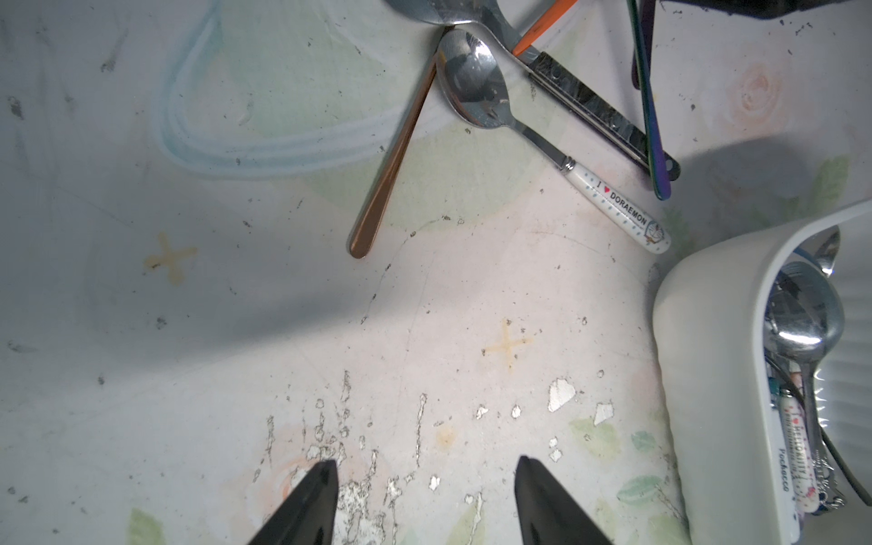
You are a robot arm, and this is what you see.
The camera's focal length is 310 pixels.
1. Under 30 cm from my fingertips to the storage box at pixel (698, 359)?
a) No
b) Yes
b)
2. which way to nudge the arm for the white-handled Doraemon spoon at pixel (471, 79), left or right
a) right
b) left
a)
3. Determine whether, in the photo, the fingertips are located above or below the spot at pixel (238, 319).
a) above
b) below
b)
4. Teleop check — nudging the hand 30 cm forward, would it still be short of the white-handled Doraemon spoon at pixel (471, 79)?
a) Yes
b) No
b)
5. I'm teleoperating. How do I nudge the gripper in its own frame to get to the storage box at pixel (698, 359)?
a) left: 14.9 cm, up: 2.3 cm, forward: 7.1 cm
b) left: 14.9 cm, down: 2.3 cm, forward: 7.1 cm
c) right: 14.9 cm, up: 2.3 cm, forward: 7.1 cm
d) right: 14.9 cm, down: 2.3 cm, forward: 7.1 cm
d)
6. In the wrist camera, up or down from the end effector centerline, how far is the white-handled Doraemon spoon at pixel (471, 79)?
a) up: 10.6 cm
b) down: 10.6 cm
a)
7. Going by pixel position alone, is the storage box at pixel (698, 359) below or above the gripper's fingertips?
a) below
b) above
b)
